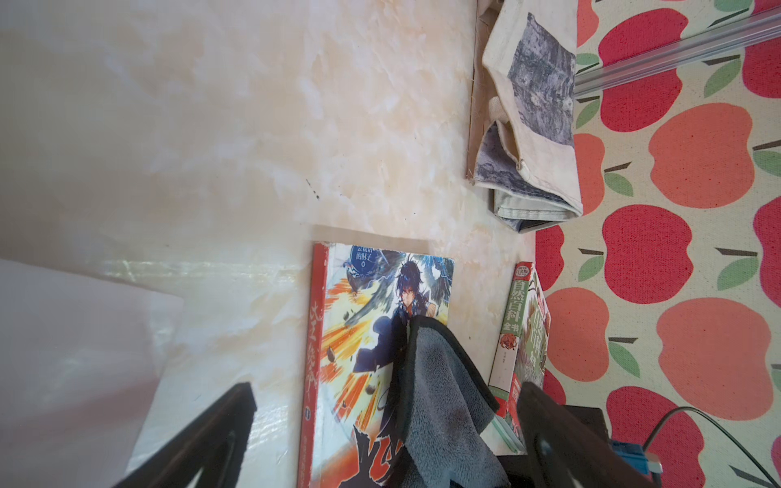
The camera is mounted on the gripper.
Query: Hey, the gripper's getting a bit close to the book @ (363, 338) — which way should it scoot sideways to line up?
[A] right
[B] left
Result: [B]
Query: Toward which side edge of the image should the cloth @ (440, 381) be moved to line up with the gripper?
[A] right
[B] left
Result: [B]
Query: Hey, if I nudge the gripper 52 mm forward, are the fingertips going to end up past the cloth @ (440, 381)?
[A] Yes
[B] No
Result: [B]
